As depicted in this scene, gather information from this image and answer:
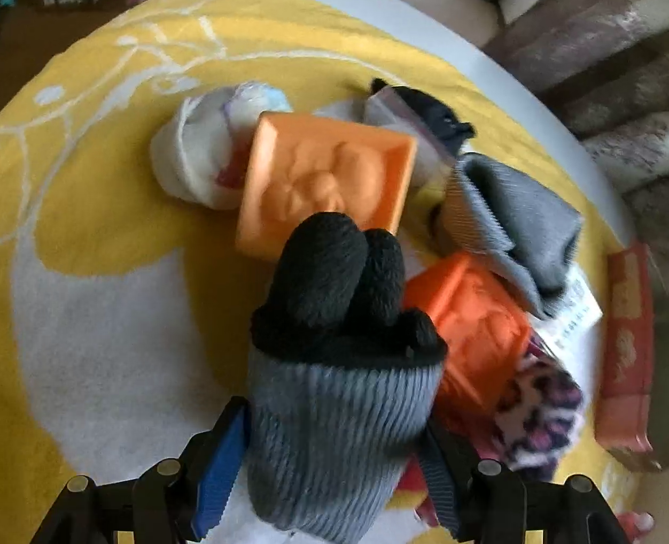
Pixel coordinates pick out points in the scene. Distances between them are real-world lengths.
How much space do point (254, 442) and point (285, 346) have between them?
1.47 inches

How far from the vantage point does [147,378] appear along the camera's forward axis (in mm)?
115

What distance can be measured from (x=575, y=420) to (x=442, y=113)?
174 mm

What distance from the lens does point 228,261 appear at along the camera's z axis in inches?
5.70

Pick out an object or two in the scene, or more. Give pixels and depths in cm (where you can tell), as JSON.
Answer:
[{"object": "tin", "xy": [626, 347]}, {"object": "grey sock", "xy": [516, 230], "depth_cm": 11.3}, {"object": "leopard plush", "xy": [538, 416], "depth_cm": 9.4}, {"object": "pale orange block", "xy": [324, 182], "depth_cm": 10.6}, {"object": "deeper orange block", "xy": [474, 327], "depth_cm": 12.4}, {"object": "paper tag", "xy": [573, 309], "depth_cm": 15.5}]

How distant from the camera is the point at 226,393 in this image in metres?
0.125

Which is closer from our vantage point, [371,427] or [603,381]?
[371,427]

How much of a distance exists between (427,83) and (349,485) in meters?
0.307

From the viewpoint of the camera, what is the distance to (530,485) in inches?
2.43

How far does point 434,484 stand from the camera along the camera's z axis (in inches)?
3.03

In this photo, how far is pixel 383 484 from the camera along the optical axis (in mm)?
89

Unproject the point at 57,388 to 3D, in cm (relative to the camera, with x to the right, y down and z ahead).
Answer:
(-11.9, 4.4, 9.7)

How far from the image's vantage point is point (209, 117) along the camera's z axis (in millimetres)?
120

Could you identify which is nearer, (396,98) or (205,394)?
(205,394)

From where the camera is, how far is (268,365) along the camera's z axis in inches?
3.42

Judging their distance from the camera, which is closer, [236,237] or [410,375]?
[410,375]

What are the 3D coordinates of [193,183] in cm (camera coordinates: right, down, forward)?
(-5.6, -3.7, 12.1)

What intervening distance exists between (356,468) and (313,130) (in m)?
0.109
